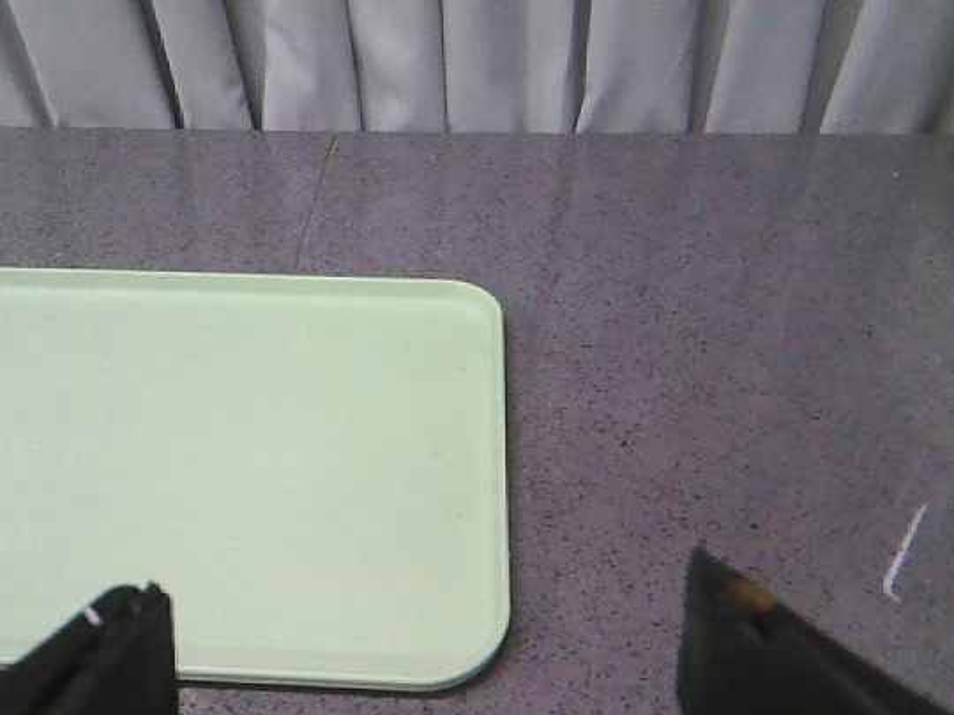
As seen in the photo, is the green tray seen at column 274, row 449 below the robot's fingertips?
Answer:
No.
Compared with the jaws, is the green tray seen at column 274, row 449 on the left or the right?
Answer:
Left!
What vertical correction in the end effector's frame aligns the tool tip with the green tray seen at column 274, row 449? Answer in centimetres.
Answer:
Go 9.7 cm down.
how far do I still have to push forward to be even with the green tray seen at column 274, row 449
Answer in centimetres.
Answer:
Estimated 28.6 cm.
